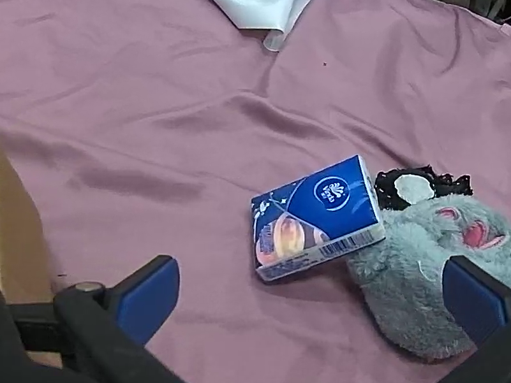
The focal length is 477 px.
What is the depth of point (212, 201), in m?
0.290
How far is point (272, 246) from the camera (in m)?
0.253
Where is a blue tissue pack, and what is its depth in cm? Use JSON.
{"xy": [314, 227], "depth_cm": 24.8}
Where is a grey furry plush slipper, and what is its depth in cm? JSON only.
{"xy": [419, 265], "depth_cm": 22.9}
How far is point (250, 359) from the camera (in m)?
0.233
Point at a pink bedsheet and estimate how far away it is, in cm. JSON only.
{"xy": [126, 81], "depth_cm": 33.7}
